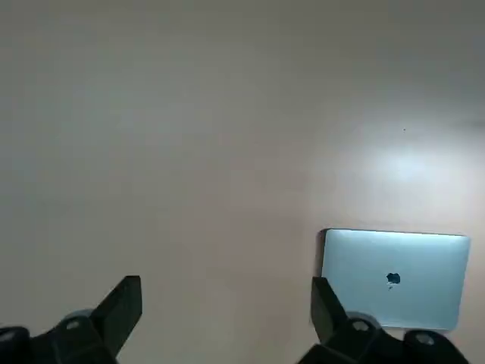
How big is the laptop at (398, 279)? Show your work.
Real size ≈ 30.0 cm
Edge pixels: (322, 275), (463, 283)
Apparent size = √((463 − 322)² + (283 − 275)²) = 141 px
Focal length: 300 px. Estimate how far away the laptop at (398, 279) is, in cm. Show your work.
Distance = focal length × real size ÷ apparent size = 300 × 30.0 ÷ 141 = 63.8 cm
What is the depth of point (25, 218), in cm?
61.1
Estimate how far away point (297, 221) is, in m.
0.61
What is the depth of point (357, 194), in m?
0.60
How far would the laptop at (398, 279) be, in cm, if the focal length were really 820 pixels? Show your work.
Distance = focal length × real size ÷ apparent size = 820 × 30.0 ÷ 141 = 174.5 cm
